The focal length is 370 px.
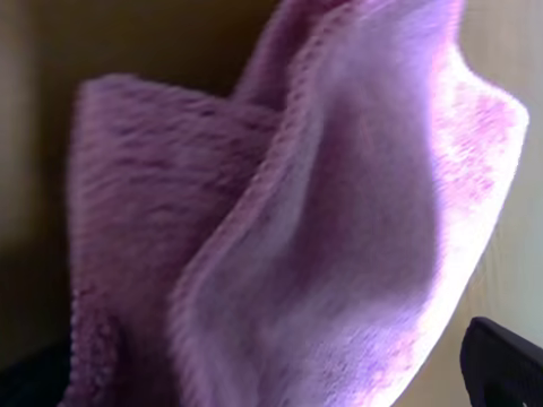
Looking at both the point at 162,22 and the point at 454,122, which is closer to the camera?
the point at 162,22

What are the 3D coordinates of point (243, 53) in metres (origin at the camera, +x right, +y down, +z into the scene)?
(-0.008, -0.042, 0.103)

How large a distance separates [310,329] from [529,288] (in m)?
0.445

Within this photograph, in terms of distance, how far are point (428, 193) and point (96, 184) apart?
0.318ft

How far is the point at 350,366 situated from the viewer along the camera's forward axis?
0.371ft

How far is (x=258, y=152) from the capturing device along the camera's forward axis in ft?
0.257

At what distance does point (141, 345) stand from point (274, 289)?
0.102 feet

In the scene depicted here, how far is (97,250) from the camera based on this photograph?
74 millimetres

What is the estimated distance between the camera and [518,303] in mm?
399

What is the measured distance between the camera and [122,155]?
0.233ft

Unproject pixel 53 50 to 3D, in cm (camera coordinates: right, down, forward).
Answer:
(-4.4, -3.1, 7.6)

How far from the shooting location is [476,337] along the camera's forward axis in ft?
0.278

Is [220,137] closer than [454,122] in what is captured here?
Yes

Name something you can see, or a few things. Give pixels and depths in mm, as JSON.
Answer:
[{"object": "rumpled cloth", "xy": [299, 215], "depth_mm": 88}]

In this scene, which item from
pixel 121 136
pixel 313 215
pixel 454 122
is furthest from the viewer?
pixel 454 122

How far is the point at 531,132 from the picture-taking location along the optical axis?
0.285m

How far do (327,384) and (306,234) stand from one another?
0.164 feet

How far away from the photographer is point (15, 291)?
82 millimetres
